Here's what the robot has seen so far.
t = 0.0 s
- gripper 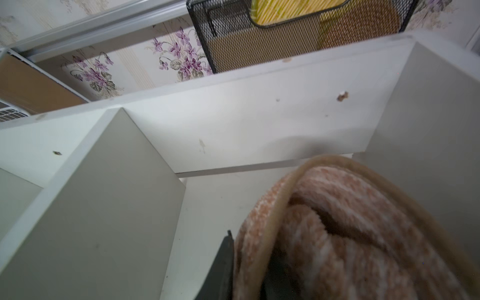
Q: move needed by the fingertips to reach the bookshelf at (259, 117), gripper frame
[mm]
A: Along the gripper's own axes, the bookshelf at (259, 117) is offset from the fingertips by 13 millimeters to the right, 52 millimeters up and 60 millimeters forward.
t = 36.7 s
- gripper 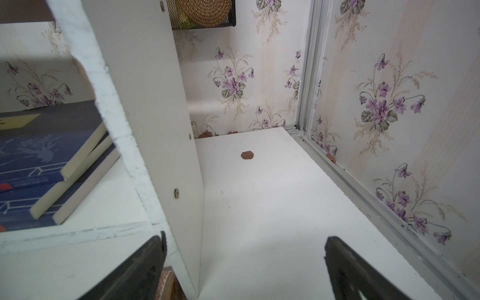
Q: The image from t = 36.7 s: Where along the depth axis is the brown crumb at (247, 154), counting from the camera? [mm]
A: From the lens, the brown crumb at (247, 154) is about 401 millimeters away.
